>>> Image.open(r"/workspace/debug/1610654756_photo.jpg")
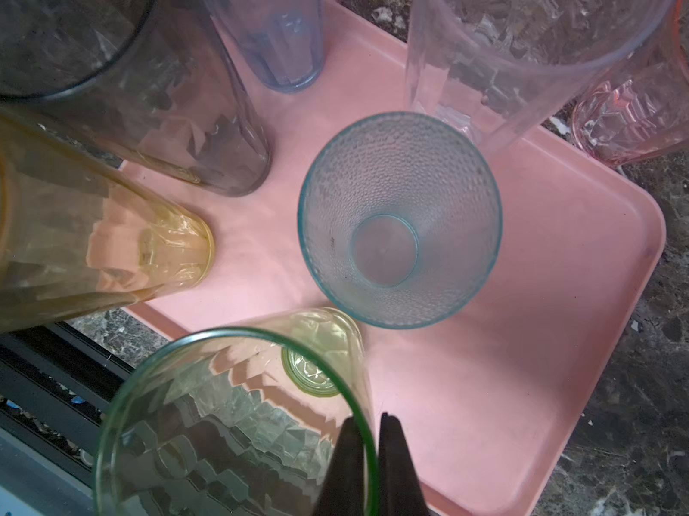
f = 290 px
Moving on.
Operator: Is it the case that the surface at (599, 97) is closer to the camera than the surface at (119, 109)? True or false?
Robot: false
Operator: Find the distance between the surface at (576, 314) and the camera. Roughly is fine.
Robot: 21 centimeters
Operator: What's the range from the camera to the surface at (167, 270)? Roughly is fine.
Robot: 18 centimeters
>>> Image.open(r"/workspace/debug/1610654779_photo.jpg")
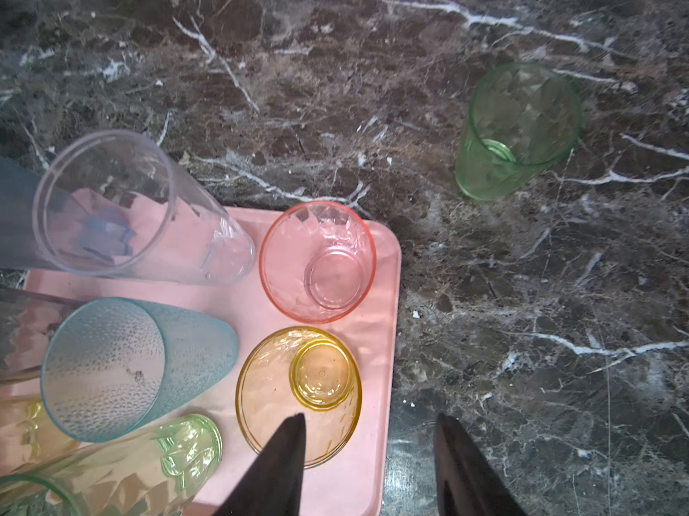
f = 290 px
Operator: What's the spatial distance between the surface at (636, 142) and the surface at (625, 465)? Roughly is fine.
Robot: 30 centimeters
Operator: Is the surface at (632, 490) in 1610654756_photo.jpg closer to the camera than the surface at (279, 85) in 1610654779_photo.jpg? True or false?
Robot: true
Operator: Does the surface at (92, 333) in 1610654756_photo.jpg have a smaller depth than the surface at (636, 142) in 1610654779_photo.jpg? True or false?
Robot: true
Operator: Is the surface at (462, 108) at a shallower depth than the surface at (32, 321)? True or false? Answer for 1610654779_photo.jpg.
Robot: false
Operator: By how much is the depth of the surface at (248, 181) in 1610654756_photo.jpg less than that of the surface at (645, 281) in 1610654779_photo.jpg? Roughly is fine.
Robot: 5 centimeters
